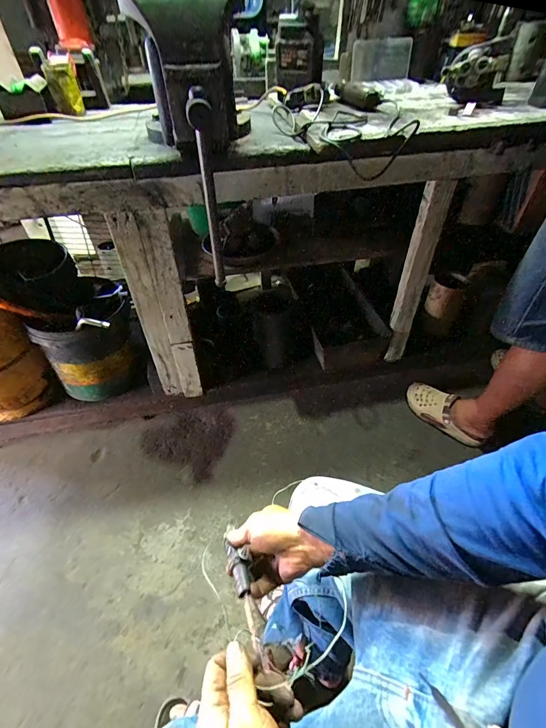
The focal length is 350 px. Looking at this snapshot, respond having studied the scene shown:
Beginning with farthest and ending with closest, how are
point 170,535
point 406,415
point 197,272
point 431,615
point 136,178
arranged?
point 406,415 > point 197,272 > point 170,535 > point 136,178 > point 431,615

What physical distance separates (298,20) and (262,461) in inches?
48.19

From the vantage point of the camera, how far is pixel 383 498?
38.2cm

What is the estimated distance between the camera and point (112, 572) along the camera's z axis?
942mm

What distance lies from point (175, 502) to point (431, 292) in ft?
3.758

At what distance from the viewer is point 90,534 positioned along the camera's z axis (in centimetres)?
100.8

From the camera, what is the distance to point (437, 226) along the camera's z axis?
1.022 meters

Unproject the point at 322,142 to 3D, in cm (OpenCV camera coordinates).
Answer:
(10.4, -47.0, 74.4)

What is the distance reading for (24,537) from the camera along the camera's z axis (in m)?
1.007

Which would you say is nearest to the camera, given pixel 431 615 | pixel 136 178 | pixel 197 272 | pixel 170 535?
pixel 431 615

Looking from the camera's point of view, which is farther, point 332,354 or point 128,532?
point 332,354

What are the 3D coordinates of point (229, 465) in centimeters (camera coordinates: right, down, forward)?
(-14.5, 34.1, 117.9)

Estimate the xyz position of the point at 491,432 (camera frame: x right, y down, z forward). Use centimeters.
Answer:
(71.5, 22.4, 115.0)

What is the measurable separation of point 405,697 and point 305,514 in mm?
182

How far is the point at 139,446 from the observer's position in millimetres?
1212

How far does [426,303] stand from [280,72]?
88.4cm

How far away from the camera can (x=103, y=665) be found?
814mm

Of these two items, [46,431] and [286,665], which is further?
[46,431]

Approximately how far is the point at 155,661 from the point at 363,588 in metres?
0.675

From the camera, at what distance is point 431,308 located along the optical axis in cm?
136.2

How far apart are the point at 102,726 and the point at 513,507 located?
3.168ft

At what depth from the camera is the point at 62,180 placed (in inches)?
29.55
